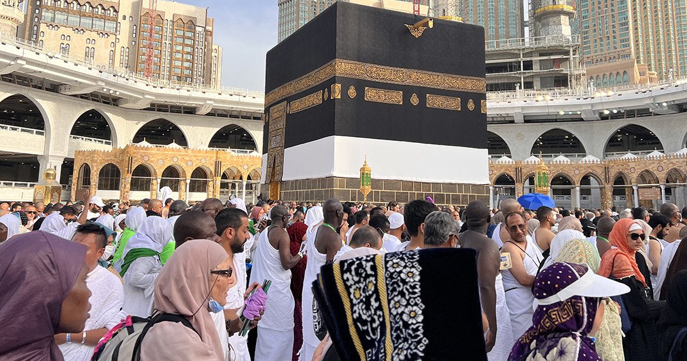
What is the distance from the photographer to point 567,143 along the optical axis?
32417mm

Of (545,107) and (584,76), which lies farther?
(584,76)

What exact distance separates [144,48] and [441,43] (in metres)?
40.0

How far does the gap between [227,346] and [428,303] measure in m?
1.23

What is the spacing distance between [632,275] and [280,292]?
2.22 metres

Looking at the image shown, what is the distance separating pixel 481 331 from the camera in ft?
3.68

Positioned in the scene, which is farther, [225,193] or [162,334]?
[225,193]

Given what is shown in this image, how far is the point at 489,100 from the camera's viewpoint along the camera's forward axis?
2687 centimetres

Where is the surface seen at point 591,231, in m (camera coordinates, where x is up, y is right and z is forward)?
(-0.55, 2.68, 4.90)

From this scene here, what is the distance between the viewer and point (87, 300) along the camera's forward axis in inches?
46.9

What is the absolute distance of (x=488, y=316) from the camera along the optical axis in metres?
2.14

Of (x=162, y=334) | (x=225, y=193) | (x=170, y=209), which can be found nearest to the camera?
(x=162, y=334)

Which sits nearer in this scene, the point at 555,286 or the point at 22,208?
the point at 555,286

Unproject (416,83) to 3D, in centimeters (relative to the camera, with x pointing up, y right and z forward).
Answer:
(340, 255, 1574)

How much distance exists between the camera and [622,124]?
26209 millimetres

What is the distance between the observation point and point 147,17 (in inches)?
1829

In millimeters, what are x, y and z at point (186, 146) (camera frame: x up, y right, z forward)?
(2255, -10287, 29466)

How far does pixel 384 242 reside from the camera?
142 inches

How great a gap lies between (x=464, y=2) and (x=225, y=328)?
51079 mm

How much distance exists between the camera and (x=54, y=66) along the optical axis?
20.0m

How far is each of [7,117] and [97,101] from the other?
7.88 meters

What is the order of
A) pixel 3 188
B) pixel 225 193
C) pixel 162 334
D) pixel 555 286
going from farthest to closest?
pixel 225 193, pixel 3 188, pixel 555 286, pixel 162 334

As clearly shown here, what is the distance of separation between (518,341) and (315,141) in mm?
13969
